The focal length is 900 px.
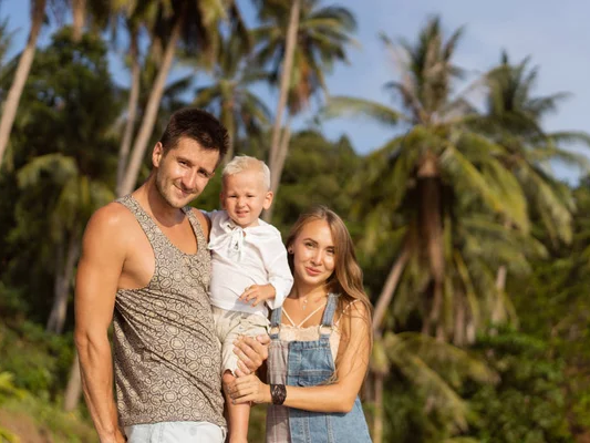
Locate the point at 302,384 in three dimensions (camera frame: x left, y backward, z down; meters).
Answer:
(-0.03, -3.54, 0.64)

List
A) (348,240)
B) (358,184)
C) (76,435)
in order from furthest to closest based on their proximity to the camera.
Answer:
(358,184) → (76,435) → (348,240)

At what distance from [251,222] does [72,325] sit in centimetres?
2853

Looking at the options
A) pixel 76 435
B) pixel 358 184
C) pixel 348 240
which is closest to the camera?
pixel 348 240

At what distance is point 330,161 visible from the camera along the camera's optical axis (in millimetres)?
34932

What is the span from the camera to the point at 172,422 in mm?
3015

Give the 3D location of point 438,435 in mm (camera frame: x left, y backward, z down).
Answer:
(-3866, -24171, 5754)

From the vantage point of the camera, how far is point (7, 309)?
26.8 metres

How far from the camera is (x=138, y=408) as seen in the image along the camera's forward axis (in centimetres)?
306

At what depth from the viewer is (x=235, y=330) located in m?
3.32

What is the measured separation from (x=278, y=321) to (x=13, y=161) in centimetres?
2655

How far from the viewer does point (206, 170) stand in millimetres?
3205

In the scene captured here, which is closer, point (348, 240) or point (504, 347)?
point (348, 240)

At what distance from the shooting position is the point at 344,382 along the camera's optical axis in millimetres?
3491

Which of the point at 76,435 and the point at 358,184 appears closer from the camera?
the point at 76,435

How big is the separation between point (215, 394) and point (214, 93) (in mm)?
27151

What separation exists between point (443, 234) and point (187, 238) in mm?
20752

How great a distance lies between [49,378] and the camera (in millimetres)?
21588

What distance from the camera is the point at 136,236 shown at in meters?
3.09

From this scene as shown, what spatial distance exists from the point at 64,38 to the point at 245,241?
26421 millimetres

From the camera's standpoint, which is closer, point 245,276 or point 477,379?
point 245,276

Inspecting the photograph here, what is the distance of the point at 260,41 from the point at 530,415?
14.2m

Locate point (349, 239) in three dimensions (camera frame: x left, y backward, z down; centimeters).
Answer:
(-22, -372, 8)
